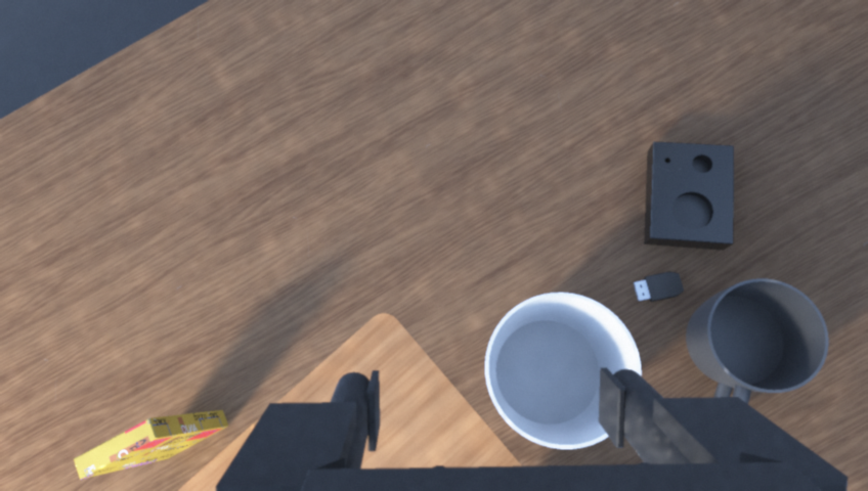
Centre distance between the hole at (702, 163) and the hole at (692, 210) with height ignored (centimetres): 3.8 centimetres
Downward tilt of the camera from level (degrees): 75 deg
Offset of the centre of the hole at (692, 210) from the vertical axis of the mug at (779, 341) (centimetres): 9.8 centimetres
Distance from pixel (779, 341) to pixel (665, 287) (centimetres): 8.6 centimetres
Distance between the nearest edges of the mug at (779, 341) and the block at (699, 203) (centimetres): 3.3 centimetres
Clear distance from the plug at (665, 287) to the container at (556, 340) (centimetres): 4.7 centimetres
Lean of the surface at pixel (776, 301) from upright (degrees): 3 deg
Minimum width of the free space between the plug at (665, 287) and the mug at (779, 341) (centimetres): 1.5 centimetres
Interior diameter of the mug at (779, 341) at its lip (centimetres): 6.9 centimetres
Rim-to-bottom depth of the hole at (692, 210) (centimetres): 0.7 centimetres
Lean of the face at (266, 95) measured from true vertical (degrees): 90 deg
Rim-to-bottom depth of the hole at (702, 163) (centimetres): 0.9 centimetres
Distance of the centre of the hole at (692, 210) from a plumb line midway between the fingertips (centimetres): 19.3 centimetres
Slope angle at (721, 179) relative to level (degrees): 0 deg
